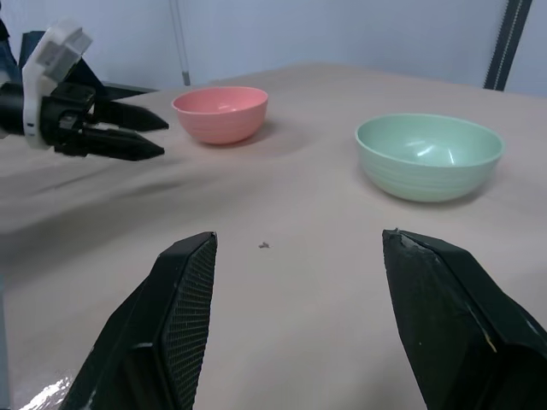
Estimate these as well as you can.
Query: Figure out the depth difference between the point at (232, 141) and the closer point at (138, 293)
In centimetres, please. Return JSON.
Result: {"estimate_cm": 37.2}
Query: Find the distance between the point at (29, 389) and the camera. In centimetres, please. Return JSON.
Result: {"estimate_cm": 18.9}
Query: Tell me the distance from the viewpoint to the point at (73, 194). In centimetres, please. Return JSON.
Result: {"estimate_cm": 36.3}
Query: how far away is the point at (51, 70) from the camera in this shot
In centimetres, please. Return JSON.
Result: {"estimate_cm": 28.0}
